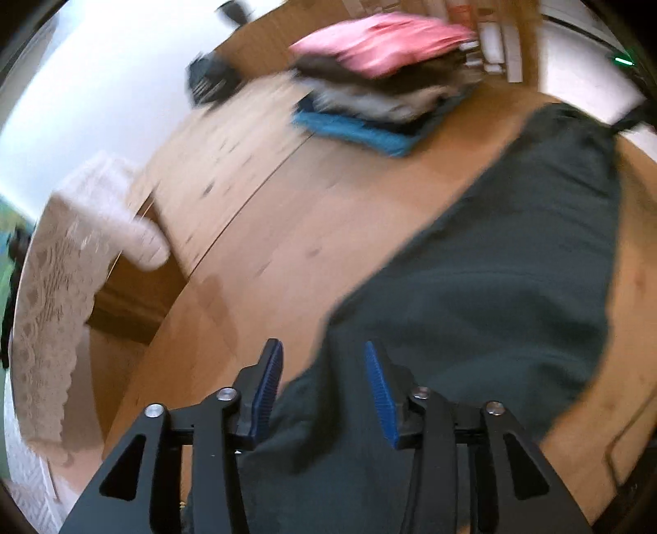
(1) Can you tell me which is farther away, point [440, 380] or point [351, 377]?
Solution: The farther one is point [351, 377].
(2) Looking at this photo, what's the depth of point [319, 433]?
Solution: Roughly 0.206 m.
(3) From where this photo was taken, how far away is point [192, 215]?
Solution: Maybe 0.494 m.
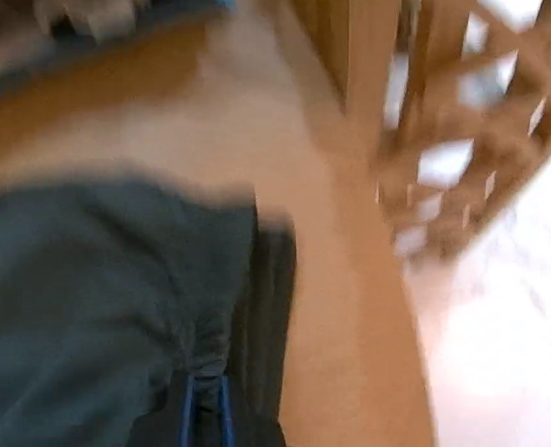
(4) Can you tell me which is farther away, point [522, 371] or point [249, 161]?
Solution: The farther one is point [522, 371].
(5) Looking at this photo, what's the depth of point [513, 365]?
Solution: Roughly 0.573 m.
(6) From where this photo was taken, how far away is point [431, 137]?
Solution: Maybe 0.279 m.
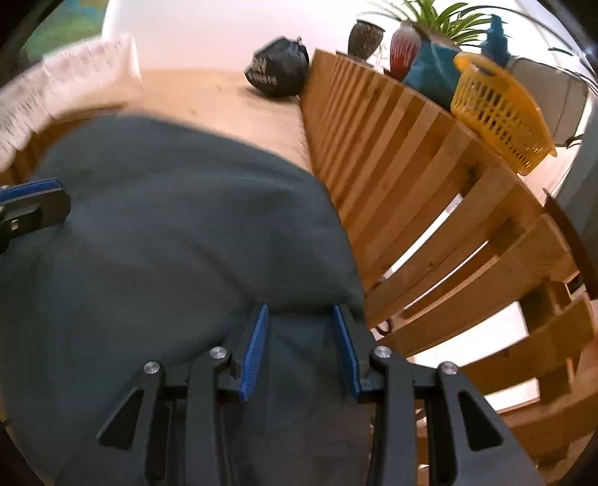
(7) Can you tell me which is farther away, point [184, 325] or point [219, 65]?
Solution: The farther one is point [219, 65].
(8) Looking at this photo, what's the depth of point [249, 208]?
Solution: Roughly 0.140 m.
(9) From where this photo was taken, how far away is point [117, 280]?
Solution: Maybe 0.094 m.
